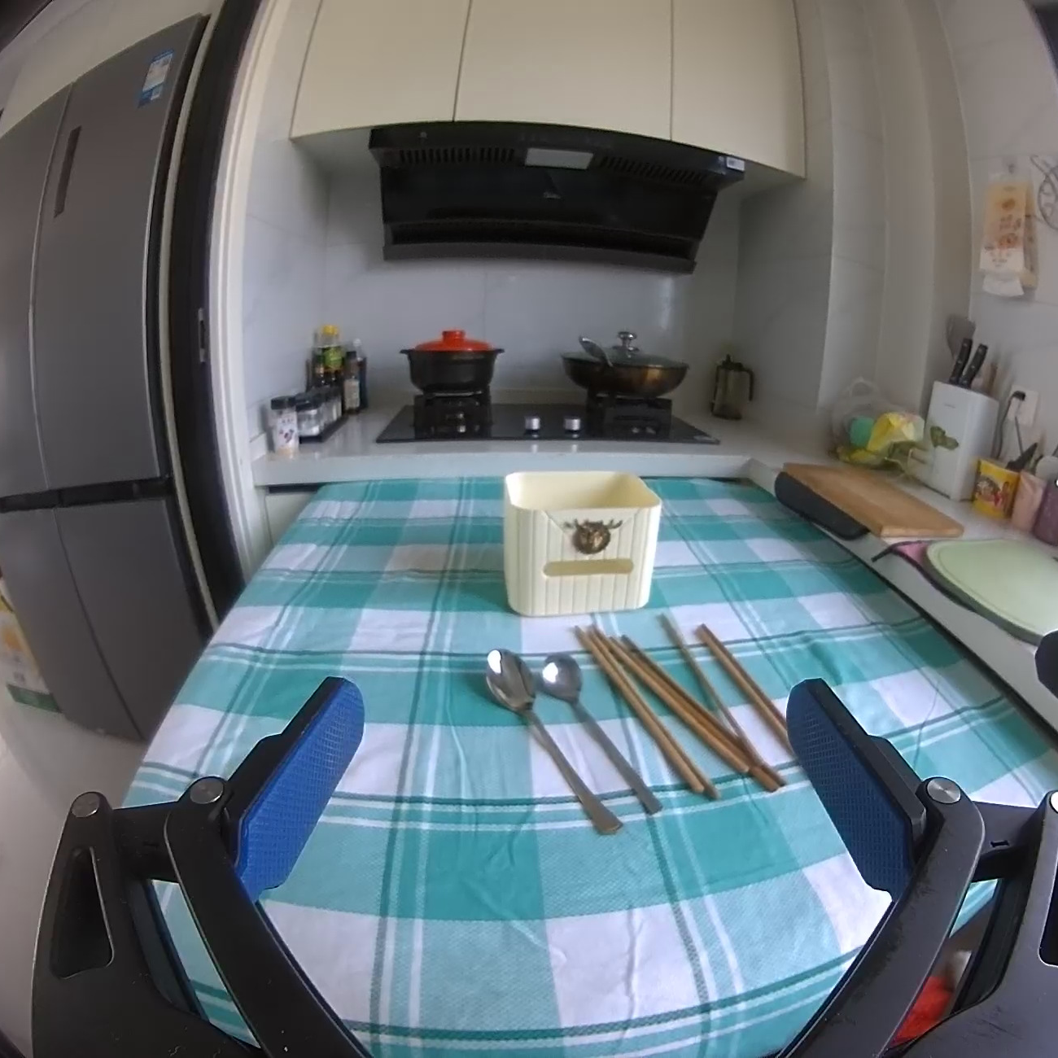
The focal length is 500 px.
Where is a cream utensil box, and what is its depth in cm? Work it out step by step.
Position in the image: (584, 531)
Edges: (504, 544), (656, 544)
Apparent size = 656 − 504 = 152 px
Actual size ≈ 15.8 cm
Depth = focal length × actual size ÷ apparent size = 500 × 15.8 ÷ 152 = 52.0 cm
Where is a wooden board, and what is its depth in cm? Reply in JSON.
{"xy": [864, 494], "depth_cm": 76.1}
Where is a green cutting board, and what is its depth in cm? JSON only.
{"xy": [968, 567], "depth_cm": 52.1}
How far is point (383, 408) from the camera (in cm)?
130.0
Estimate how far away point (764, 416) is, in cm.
130.8
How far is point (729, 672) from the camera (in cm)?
45.8
